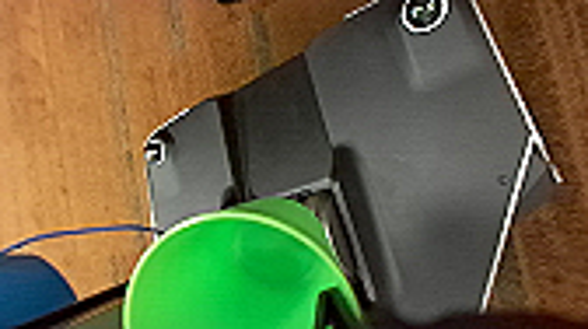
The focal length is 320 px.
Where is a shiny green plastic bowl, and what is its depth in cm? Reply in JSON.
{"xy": [236, 271], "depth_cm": 18.5}
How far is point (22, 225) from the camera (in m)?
1.493
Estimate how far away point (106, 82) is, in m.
1.158
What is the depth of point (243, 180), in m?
0.568
